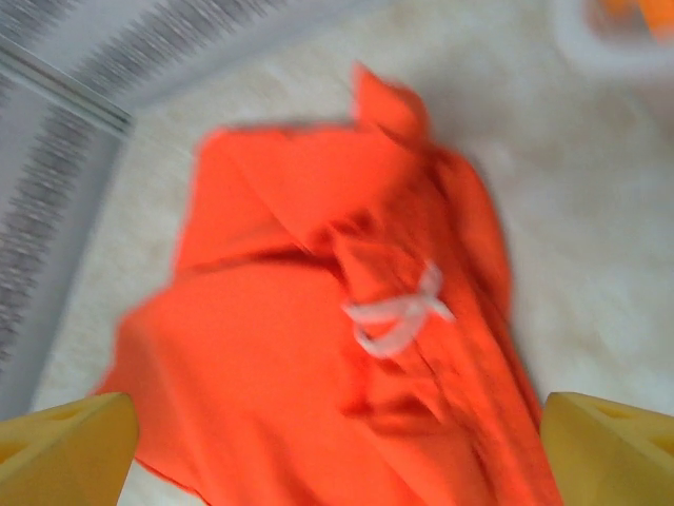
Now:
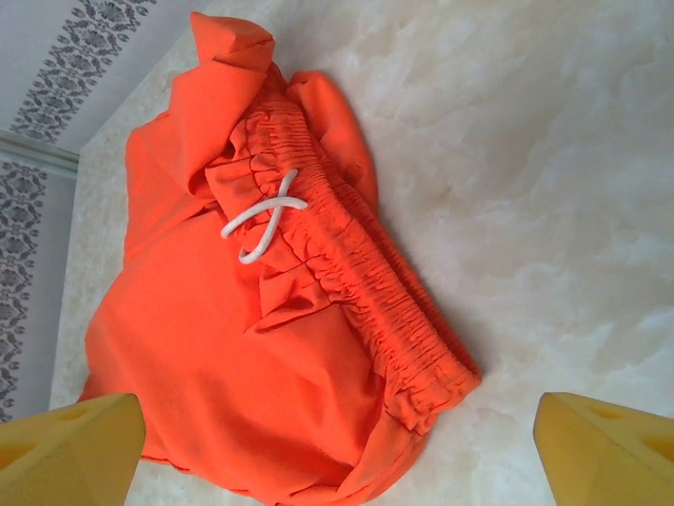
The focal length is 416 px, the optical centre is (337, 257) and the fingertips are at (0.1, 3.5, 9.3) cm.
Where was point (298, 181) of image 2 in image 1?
[442, 284]
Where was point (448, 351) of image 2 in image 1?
out of view
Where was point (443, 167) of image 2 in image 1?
[597, 313]
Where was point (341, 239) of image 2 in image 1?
[479, 361]
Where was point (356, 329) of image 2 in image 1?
[482, 461]
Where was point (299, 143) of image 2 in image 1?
[440, 236]
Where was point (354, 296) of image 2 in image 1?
[483, 423]
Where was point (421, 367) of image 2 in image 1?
out of view
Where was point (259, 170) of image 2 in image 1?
[398, 256]
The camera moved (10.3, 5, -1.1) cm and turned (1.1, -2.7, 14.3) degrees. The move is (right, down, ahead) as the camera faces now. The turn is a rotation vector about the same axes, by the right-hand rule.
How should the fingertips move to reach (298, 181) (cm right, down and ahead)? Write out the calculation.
Match in image 1: (442, 284)
Lens distortion: small
Corrected for the turn = (442, 284) rotated by (-1.1, 2.7, -14.3) degrees = (468, 263)
Parallax in x = 468 - 298 = 170 px
Pixels from centre = 468 - 337 = 131 px
Depth = (focal length × move right - pixels from centre × move ahead) / parallax = (416 × 10.3 - 131 × (-1.1)) / 170 = (4284.8 - (-144.1)) / 170 = 4428.9 / 170 = 26.1 cm
Right of the camera = (x - centre x) × depth / focal length = (298 - 337) × 26.1 / 416 = -2.4 cm
Down from the camera = (y - centre y) × depth / focal length = (181 - 257) × 26.1 / 416 = -4.8 cm
From the fingertips = (right, down, depth) - fingertips = (-2.4, -4.8, 26.1) - (0.1, 3.5, 9.3) = (-2.5, -8.3, 16.8) cm
Between the fingers? no
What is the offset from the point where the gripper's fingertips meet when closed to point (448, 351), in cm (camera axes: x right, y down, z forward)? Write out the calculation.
Match in image 1: out of view, so can't triangulate
Depth by eye ≈ 19.5 cm
Right of the camera = (x - centre x) × depth / focal length = (448 - 337) × 19.5 / 416 = 5.2 cm
Down from the camera = (y - centre y) × depth / focal length = (351 - 257) × 19.5 / 416 = 4.4 cm
From the fingertips = (right, down, depth) - fingertips = (5.2, 4.4, 19.5) - (0.1, 3.5, 9.3) = (5.1, 0.9, 10.2) cm
Between the fingers? no
